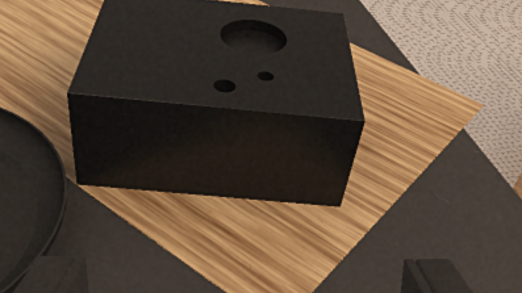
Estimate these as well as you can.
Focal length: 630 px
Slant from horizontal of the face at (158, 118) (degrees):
90 deg
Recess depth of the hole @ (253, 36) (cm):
0.9 cm
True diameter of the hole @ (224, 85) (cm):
1.5 cm
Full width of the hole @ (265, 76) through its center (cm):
1.2 cm
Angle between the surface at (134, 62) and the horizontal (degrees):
0 deg
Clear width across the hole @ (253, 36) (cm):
5.1 cm
